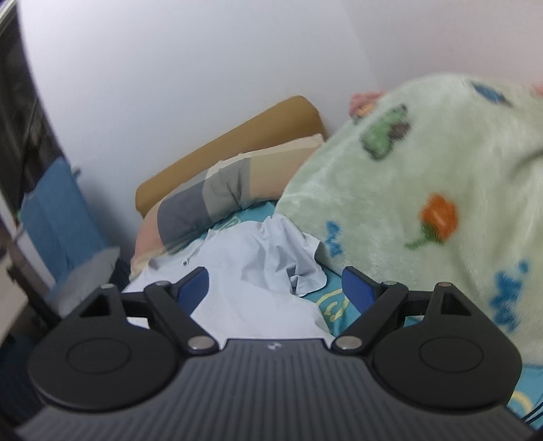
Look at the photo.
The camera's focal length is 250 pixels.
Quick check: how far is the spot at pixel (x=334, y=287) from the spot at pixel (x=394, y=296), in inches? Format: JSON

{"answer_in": 10.7}

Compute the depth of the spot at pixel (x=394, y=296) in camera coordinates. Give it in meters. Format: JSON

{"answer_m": 0.080}

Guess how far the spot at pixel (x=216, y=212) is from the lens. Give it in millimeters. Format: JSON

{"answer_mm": 667}

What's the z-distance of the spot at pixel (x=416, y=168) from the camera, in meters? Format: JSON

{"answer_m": 0.222}

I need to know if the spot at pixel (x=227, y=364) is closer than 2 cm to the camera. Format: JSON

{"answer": false}

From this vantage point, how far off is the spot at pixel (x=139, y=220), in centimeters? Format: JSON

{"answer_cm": 111.6}

